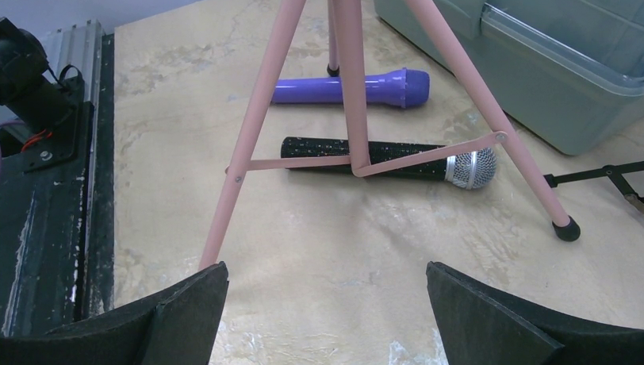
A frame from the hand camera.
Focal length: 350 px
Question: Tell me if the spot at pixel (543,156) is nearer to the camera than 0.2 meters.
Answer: no

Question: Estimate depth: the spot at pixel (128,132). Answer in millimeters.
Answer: 516

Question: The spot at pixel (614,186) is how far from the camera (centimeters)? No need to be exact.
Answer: 35

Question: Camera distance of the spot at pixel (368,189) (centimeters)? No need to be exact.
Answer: 40

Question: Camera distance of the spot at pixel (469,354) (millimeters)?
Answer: 101

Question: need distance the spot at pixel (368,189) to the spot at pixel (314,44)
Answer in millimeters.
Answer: 304

